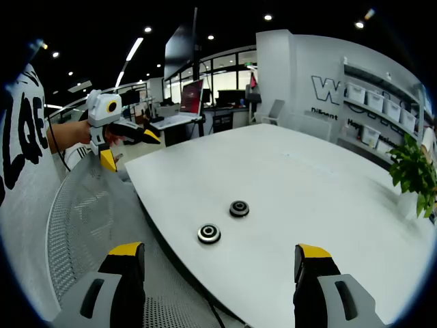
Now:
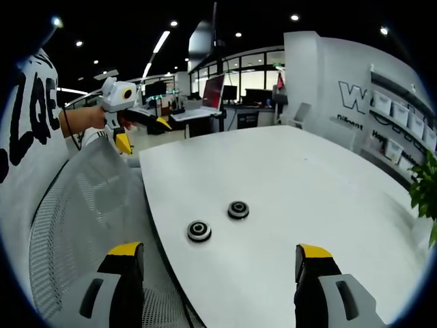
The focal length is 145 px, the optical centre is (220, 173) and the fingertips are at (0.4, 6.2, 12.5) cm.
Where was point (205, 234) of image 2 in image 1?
[215, 236]
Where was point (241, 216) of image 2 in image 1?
[242, 214]
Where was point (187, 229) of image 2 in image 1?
[197, 233]
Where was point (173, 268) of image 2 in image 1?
[191, 271]
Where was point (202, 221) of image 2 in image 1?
[211, 224]
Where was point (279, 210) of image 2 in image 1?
[277, 207]
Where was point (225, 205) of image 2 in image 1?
[226, 205]
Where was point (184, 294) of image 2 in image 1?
[210, 295]
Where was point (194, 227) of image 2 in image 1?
[205, 230]
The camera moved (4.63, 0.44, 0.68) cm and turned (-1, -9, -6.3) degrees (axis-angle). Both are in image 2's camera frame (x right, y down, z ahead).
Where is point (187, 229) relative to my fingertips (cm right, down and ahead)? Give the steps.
Same point in image 1: (197, 233)
Lens distortion: small
Corrected for the turn = (197, 233) rotated by (1, 9, 6.3) degrees = (214, 228)
Parallax in x = 214 - 187 = 27 px
Pixels from centre = 214 - 220 = -6 px
Depth = (focal length * move right - pixels from centre * move ahead) / parallax = (145 * 4.63 - (-6) * 0.68) / 27 = (671.35 - (-4.08)) / 27 = 675.43 / 27 = 25.0 cm
Right of the camera: about -6.1 cm
Down from the camera: about 10.4 cm
From the fingertips = (right, down, depth) - fingertips = (-6.1, 10.4, 25.0) - (0.4, 6.2, 12.5) = (-6.5, 4.2, 12.5) cm
If I closed now, would that point be between the fingertips? no
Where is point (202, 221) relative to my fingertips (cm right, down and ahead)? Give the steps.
Same point in image 1: (211, 224)
Lens distortion: small
Corrected for the turn = (211, 224) rotated by (1, 9, 6.3) degrees = (228, 221)
Parallax in x = 228 - 202 = 26 px
Pixels from centre = 228 - 220 = 8 px
Depth = (focal length * move right - pixels from centre * move ahead) / parallax = (145 * 4.63 - 8 * 0.68) / 26 = (671.35 - 5.44) / 26 = 665.91 / 26 = 25.6 cm
Right of the camera: about -3.3 cm
Down from the camera: about 8.9 cm
From the fingertips = (right, down, depth) - fingertips = (-3.3, 8.9, 25.6) - (0.4, 6.2, 12.5) = (-3.7, 2.7, 13.1) cm
If I closed now, would that point be between the fingertips? no
